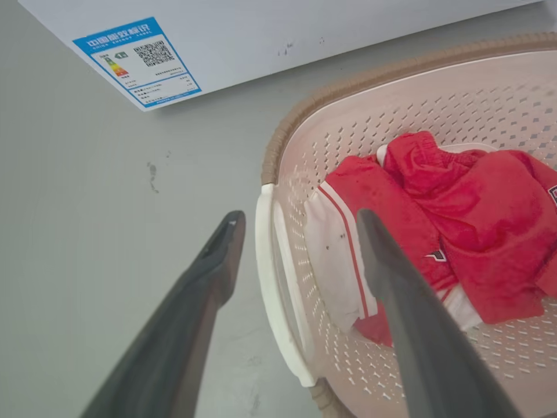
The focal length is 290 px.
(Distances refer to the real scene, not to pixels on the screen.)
A straight line from the spot at pixel (355, 185) to the spot at pixel (515, 114) would be 16.7 centimeters long.
Measured from the camera, the closer of the spot at pixel (515, 350) and the spot at pixel (98, 331) is the spot at pixel (515, 350).
The spot at pixel (432, 230) sits 25.4 centimeters from the camera.
